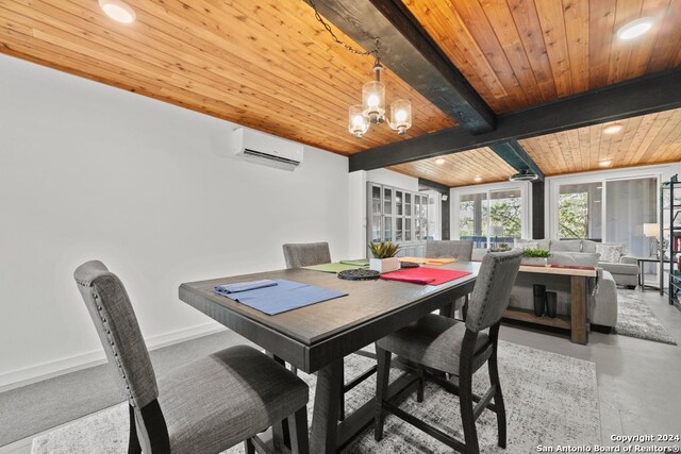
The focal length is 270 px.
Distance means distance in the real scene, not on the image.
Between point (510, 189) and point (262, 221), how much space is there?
668cm

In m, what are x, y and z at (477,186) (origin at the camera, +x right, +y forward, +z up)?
(3.80, 7.63, 1.12)

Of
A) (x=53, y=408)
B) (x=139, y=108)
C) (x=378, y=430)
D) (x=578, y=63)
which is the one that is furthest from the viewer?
(x=139, y=108)

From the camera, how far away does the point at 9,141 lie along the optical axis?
6.58 ft

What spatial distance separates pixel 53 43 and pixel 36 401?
2398 mm

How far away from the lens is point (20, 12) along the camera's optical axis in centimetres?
157

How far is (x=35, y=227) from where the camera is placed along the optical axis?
82.6 inches

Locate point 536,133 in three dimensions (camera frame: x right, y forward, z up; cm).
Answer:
(202, 283, 96)

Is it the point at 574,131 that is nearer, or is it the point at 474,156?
the point at 574,131

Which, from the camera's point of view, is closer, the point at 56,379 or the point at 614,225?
the point at 56,379

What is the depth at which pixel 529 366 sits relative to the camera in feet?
7.21

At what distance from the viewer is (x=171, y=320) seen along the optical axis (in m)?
2.75

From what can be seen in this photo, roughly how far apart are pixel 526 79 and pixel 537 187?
5.41 meters

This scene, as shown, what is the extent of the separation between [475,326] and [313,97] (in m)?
2.37

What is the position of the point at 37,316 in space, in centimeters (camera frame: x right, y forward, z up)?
(-232, 210, -68)

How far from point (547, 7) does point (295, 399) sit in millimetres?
2355

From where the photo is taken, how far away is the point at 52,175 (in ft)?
7.09

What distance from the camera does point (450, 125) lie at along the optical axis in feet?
10.9

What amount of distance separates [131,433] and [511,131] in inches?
144

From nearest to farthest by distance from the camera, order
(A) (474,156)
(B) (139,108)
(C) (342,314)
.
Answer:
(C) (342,314) < (B) (139,108) < (A) (474,156)

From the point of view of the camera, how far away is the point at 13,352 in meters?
2.00

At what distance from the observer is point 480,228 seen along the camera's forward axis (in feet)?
25.4

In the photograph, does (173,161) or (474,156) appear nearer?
(173,161)
